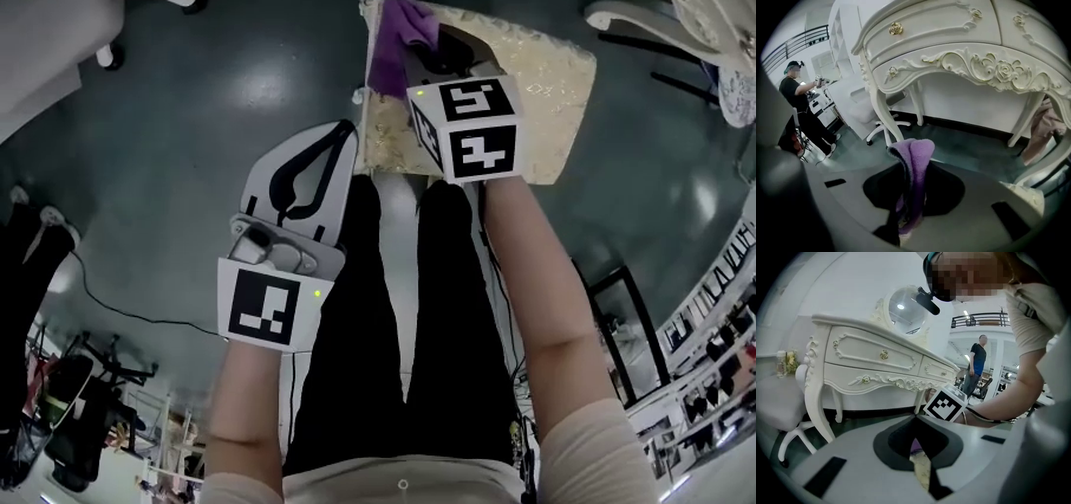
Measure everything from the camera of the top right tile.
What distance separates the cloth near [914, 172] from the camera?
Approx. 9.2cm.
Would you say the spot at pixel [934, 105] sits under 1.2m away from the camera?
Yes.
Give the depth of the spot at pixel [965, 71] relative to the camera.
Approx. 10.8cm.
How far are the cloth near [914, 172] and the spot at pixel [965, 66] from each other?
Approx. 20.1cm.
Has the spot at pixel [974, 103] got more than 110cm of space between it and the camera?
No.
